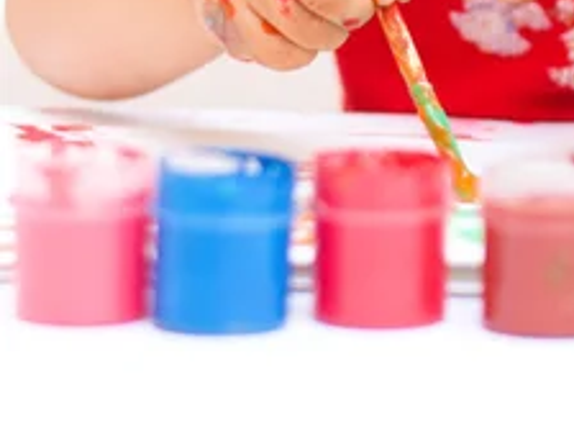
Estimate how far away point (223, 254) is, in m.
0.932
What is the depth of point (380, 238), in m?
0.940
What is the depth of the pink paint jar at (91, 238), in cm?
94.0
